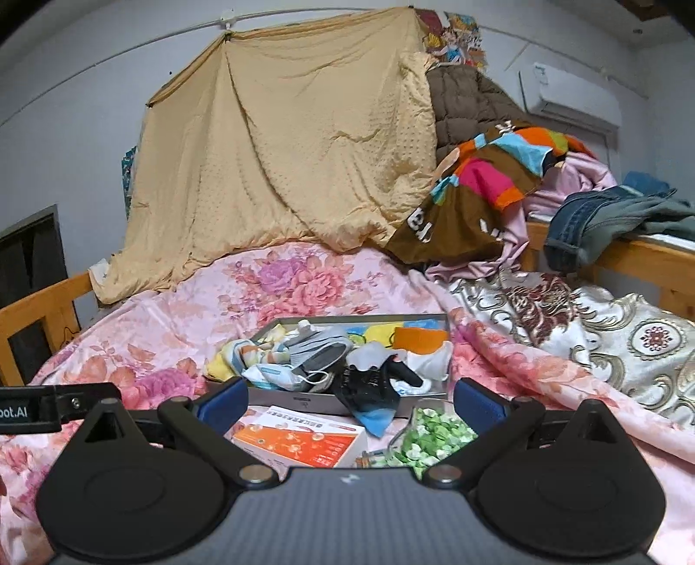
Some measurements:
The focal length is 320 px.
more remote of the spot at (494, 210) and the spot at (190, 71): The spot at (190, 71).
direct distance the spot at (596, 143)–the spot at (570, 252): 1.872 m.
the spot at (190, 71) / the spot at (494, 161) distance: 1.300 m.
